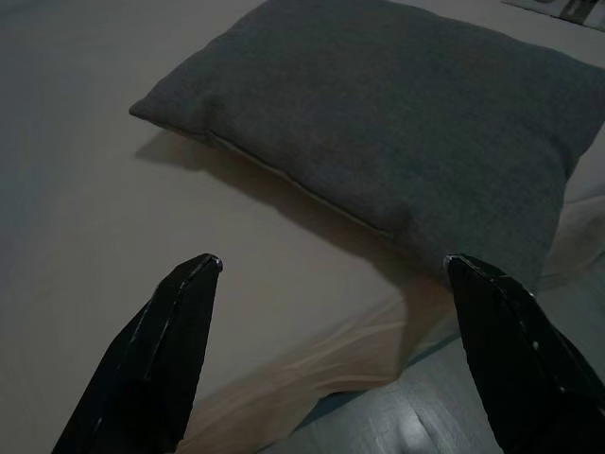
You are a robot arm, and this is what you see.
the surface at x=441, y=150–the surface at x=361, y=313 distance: 152 millimeters
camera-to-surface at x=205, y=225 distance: 393 millimeters
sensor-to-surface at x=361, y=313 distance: 332 millimeters
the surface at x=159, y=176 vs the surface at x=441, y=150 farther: The surface at x=159, y=176
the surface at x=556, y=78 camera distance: 349 millimeters
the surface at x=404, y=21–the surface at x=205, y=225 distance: 294 millimeters
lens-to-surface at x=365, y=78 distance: 361 millimeters
